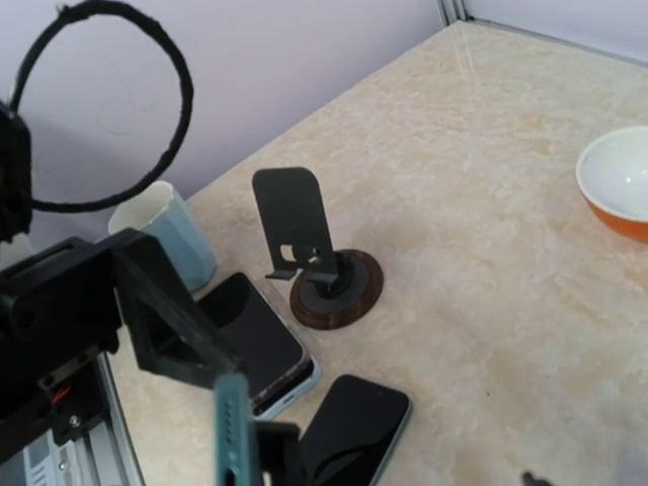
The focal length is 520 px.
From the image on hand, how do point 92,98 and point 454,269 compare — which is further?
point 92,98

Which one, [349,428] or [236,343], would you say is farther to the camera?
[236,343]

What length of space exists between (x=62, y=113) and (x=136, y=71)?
0.113m

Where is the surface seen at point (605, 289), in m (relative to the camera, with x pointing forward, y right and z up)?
(0.379, 0.229, -0.036)

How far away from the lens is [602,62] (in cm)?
58.1

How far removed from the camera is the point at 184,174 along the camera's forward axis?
0.757 meters

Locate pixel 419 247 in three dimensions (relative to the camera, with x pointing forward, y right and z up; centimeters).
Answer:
(48.9, 9.6, -0.4)

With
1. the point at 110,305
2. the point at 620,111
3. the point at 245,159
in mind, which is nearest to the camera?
the point at 110,305

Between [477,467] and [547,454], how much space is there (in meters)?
0.048

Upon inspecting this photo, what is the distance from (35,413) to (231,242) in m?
0.422

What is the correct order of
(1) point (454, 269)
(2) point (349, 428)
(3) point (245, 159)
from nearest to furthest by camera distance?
(2) point (349, 428) → (1) point (454, 269) → (3) point (245, 159)

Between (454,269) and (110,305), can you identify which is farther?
(454,269)

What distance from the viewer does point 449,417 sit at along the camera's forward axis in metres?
0.361

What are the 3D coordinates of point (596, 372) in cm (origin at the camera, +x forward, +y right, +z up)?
(33.7, 19.9, -9.2)

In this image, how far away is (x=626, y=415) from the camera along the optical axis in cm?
30.8

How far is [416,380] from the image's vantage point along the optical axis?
1.292ft

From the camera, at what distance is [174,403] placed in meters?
0.469

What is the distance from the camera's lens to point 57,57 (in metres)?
0.591

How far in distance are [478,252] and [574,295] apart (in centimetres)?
9.8

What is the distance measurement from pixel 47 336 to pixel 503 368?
1.018 ft

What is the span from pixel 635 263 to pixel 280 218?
29.7cm

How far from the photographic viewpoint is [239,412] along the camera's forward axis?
0.121 m

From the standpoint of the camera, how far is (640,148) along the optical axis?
407 mm
